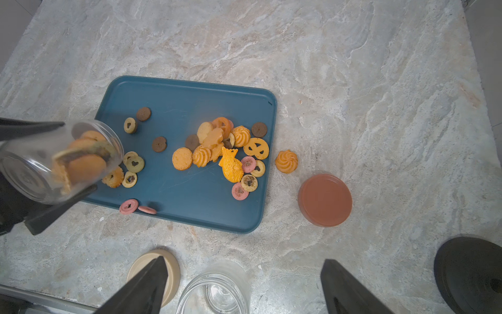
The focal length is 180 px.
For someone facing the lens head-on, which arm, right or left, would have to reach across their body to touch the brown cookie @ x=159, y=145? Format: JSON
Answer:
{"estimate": "left"}
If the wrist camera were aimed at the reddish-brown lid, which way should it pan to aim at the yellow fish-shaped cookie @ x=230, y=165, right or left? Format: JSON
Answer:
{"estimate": "left"}
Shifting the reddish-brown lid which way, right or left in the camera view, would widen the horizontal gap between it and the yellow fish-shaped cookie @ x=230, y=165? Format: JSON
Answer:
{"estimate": "right"}
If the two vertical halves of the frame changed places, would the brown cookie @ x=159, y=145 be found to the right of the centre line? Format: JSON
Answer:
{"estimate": "yes"}
